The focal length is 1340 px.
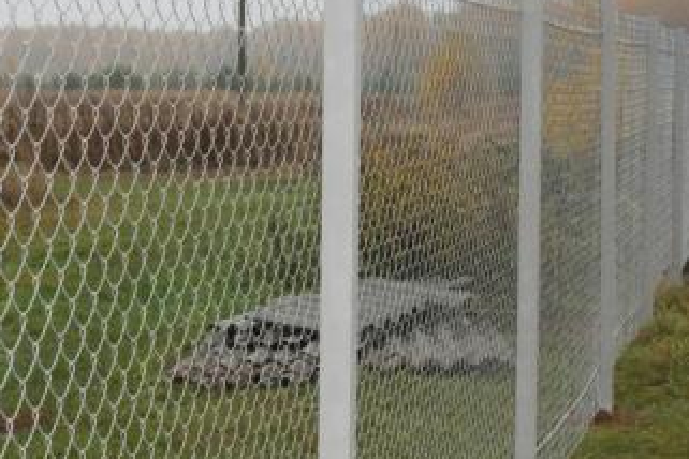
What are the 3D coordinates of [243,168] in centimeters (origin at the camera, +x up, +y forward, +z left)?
(12, 268, 20)

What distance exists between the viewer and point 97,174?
2079mm

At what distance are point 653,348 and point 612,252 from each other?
2.06m

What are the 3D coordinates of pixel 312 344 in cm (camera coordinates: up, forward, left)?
(-29, 345, 8)

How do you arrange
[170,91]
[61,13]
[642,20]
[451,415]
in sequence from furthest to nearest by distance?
[642,20]
[451,415]
[170,91]
[61,13]

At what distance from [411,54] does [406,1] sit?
0.60 ft

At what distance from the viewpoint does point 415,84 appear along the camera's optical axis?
3.69m

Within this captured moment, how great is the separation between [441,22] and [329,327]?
1.37m

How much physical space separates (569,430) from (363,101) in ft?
11.2

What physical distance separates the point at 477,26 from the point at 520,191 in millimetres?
748

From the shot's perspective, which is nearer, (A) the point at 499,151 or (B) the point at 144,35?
(B) the point at 144,35

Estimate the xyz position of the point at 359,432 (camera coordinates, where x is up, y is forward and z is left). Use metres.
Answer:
(-0.50, 3.32, -0.04)

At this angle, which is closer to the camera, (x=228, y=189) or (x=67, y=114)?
(x=67, y=114)

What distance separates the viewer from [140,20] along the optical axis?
2126mm

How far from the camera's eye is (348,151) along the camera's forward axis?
2813 millimetres

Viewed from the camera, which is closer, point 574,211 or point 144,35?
point 144,35

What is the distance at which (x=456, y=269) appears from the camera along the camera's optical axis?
4160 mm

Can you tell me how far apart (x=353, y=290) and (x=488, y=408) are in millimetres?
1798

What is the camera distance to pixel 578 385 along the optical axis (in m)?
6.25

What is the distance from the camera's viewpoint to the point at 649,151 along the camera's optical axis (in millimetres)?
8413

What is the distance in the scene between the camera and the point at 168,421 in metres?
6.49

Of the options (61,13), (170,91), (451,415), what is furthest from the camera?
(451,415)

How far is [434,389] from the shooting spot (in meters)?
3.92
